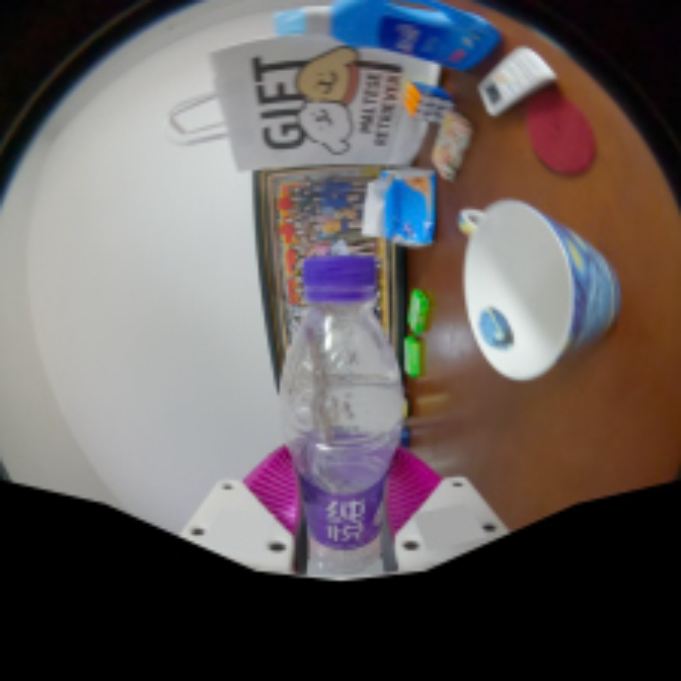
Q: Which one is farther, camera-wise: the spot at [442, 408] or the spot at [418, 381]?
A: It's the spot at [418, 381].
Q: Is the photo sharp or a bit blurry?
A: The photo is a bit soft and blurry, as if it were low resolution.
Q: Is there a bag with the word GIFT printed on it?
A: Yes, a white bag in view has GIFT printed on it.
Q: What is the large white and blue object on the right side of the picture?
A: A cup with a handle
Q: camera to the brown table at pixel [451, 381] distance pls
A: 415 millimeters.
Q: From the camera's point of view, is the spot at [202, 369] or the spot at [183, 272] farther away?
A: The farther one is the spot at [202, 369].
